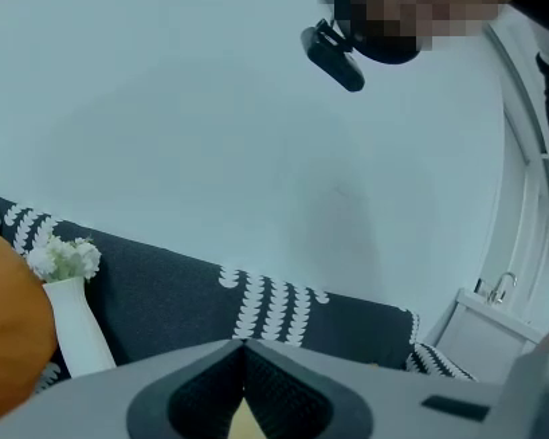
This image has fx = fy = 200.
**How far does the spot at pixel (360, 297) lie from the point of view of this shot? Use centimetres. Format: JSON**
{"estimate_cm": 63.4}

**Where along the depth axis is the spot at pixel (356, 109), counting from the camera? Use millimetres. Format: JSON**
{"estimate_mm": 561}

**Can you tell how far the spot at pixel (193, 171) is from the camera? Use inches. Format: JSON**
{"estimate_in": 17.8}

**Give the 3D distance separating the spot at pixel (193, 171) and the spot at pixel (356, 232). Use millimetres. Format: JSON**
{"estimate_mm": 485}

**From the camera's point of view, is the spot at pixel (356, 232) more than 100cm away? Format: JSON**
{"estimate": false}

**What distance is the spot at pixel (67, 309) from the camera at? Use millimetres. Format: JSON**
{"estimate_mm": 225}

